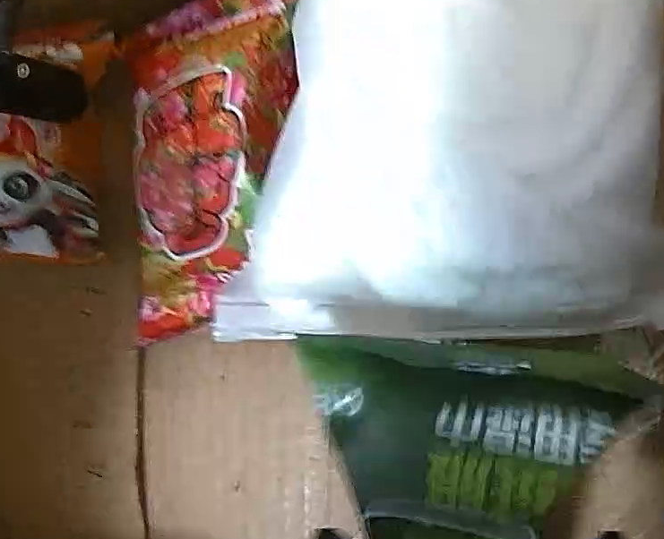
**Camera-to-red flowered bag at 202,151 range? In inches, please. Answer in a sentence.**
The camera sees the red flowered bag at 202,151 at a depth of 6.4 inches.

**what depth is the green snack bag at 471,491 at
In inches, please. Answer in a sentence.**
Relative to the camera, the green snack bag at 471,491 sits at a depth of 4.3 inches.

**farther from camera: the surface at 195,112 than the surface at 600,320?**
yes

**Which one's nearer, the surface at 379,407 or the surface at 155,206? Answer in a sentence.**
Of the surface at 155,206 and the surface at 379,407, the one nearer the lens is the surface at 379,407.

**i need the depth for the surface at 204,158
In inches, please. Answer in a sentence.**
The z-distance from the camera to the surface at 204,158 is 6.4 inches.

